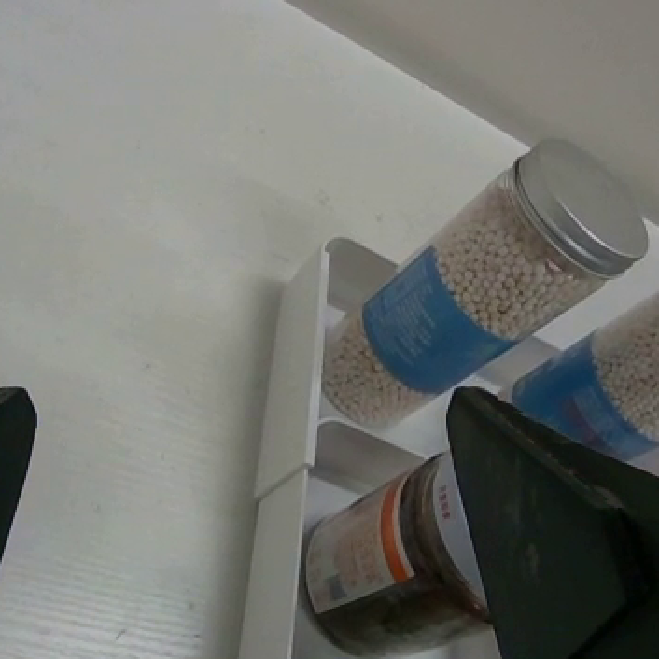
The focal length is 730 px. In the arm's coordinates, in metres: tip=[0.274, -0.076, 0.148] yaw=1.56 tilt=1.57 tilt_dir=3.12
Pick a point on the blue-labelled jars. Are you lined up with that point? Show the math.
Blue-labelled jars: pixel (480, 286)
Going straight down, the gripper lands at: (38, 600)
Error right in the image ≈ 0.121 m
Error up in the image ≈ 0.108 m
Image right, in the arm's axes = (cos(yaw), sin(yaw)) = (cos(1.56), sin(1.56)) = (0.011, 1.000)
Image up, in the arm's axes = (-sin(yaw), cos(yaw)) = (-1.000, 0.011)
Move = error right * image right + error up * image up = 0.121 * (0.011, 1.000) + 0.108 * (-1.000, 0.011) = (-0.107, 0.122) m
New position = tip + move = (0.274, -0.076) + (-0.107, 0.122) = (0.167, 0.046) m
Length of the move = sqrt((-0.107)^2 + 0.122^2) = 0.162 m
Lined up (within 0.02 m)? 0.162 >= 0.02, so no
